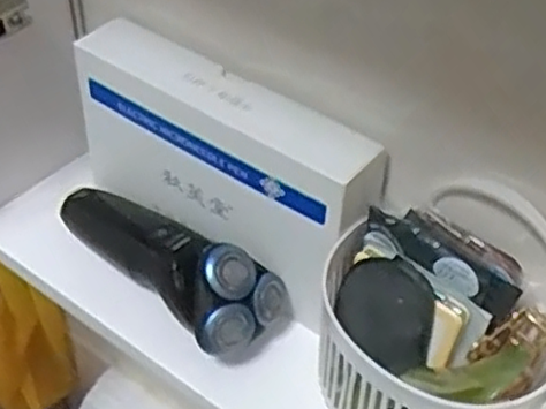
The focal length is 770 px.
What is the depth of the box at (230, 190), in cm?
45.0
